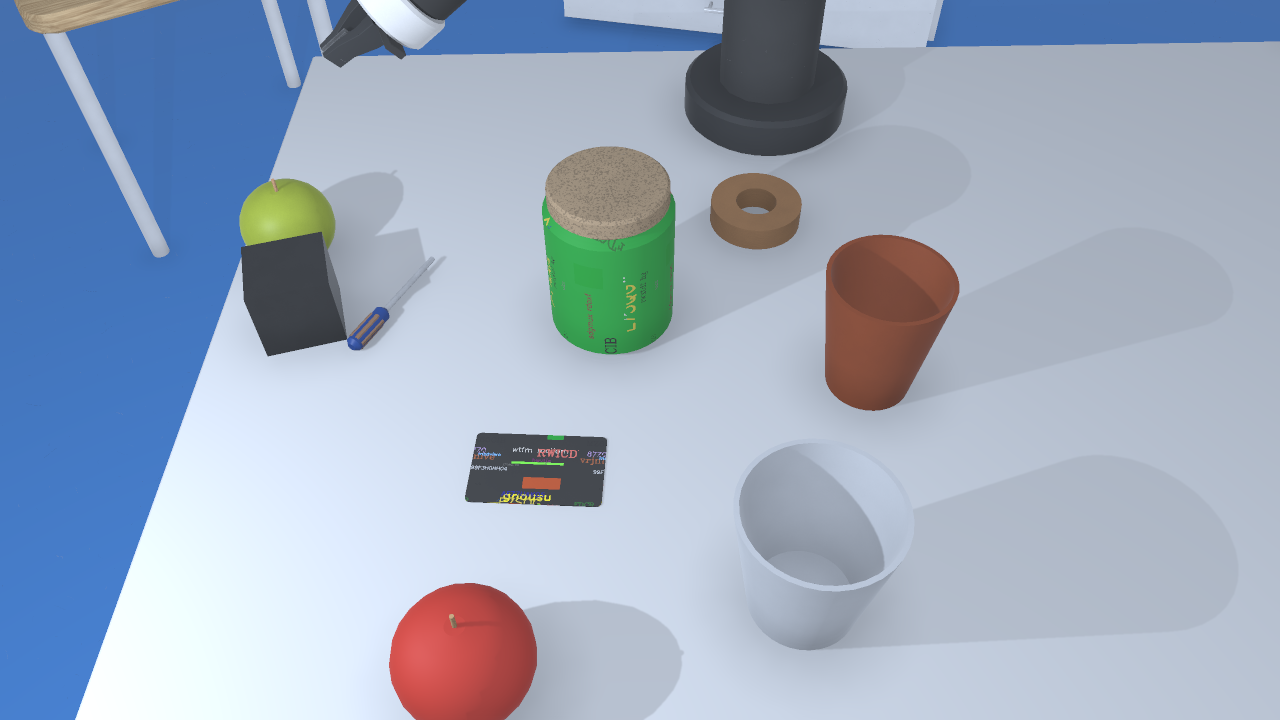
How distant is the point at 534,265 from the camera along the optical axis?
2.506 feet

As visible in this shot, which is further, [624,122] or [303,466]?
[624,122]

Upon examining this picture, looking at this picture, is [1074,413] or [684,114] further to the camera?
[684,114]

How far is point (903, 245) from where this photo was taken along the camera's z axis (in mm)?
641

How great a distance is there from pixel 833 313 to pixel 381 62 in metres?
0.56

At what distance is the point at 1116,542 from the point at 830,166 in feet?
1.27

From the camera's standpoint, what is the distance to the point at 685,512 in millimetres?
615

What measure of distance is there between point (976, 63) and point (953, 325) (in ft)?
1.17

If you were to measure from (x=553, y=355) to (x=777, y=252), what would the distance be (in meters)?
0.20

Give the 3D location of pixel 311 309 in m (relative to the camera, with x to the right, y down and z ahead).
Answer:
(-0.226, -0.035, 0.683)

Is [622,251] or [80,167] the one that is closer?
[622,251]

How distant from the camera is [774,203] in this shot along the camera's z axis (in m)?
0.79

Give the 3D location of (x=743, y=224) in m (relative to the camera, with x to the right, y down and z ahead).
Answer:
(0.080, -0.104, 0.766)

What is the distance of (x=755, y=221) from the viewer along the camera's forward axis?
30.23 inches

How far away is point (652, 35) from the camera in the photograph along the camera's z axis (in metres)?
2.23

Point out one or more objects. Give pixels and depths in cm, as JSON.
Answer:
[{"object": "card", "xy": [537, 470], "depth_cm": 63.5}, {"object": "cup", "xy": [886, 292], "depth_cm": 66.7}]

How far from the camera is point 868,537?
0.55 m

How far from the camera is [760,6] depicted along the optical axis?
0.78 metres
